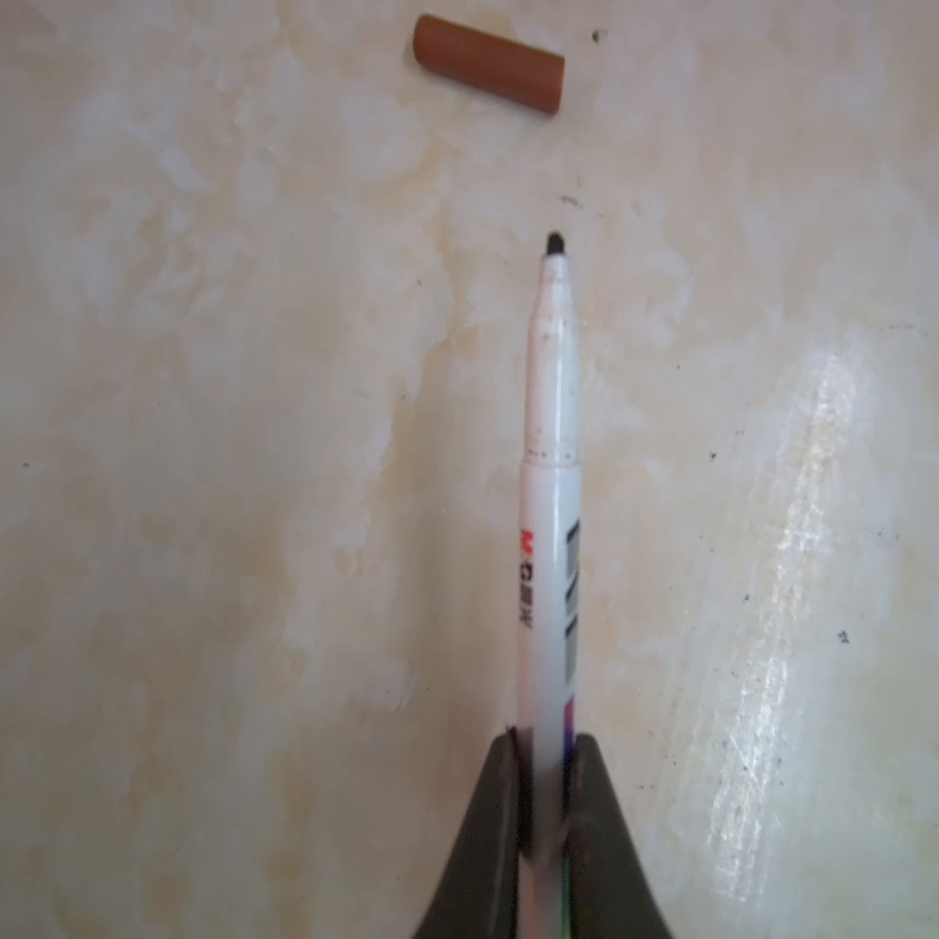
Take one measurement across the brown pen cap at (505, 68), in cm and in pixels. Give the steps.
Actual size ≈ 4.2 cm
Edges: (412, 37), (562, 87)
Apparent size = √((562 − 412)² + (87 − 37)²) = 158 px
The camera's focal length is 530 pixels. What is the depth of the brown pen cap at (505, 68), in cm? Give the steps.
Depth = focal length × actual size / apparent size = 530 × 4.2 / 158 = 14.1 cm
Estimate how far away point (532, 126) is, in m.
0.146
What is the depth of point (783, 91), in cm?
14.6
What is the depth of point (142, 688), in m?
0.137
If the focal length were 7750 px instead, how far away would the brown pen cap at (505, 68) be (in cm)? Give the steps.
Depth = focal length × actual size / apparent size = 7750 × 4.2 / 158 = 206.0 cm
